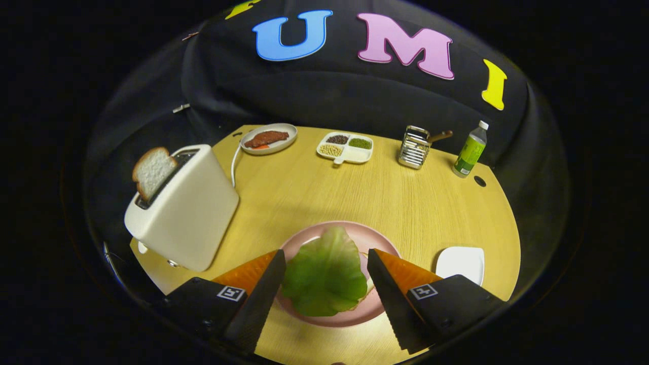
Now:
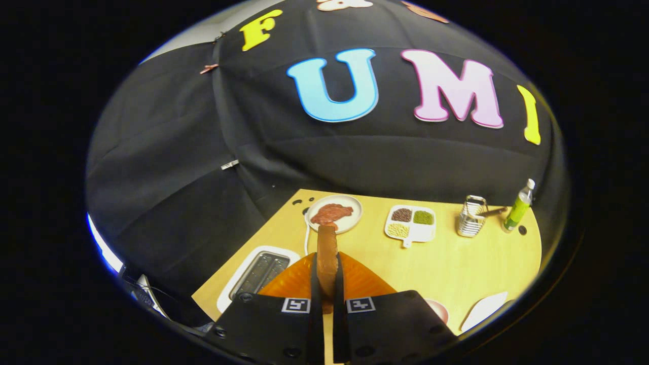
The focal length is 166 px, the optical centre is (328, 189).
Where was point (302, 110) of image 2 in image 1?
[255, 53]
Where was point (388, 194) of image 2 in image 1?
[328, 127]
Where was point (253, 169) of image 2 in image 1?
[202, 111]
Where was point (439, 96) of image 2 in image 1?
[385, 45]
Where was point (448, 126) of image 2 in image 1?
[391, 69]
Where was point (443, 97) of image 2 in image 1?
[389, 45]
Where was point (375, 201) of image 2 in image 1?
[313, 130]
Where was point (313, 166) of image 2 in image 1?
[256, 102]
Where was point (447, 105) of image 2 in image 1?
[392, 52]
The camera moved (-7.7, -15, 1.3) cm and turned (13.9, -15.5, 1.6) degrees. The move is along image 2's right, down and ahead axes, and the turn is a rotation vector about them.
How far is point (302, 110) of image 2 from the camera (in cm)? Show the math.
Same point in image 1: (255, 53)
Lens distortion: too large to triangulate
Estimated depth ≈ 58.5 cm
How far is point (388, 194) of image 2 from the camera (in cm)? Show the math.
Same point in image 1: (328, 127)
Lens distortion: too large to triangulate
Estimated depth ≈ 65.5 cm
